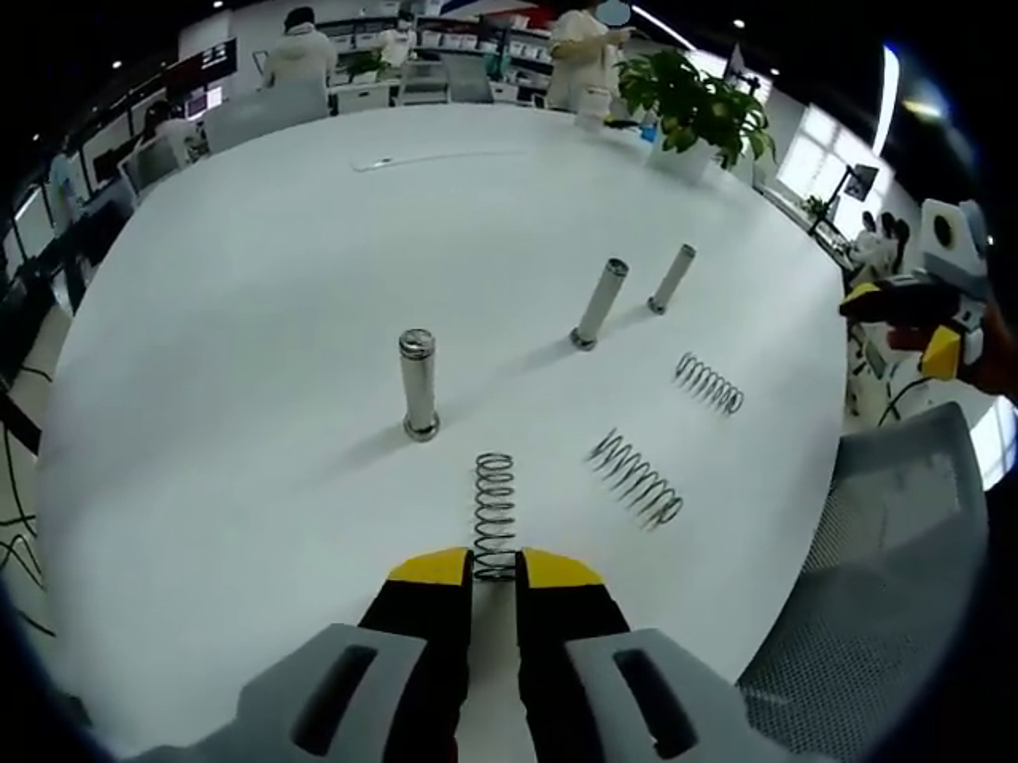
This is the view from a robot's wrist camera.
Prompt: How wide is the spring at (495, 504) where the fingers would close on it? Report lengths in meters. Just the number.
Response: 0.017

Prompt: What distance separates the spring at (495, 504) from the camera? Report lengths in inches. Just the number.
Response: 5.4

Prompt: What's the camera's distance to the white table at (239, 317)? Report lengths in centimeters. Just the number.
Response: 17.2

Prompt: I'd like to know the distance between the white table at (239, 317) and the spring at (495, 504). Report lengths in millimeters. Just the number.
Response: 204

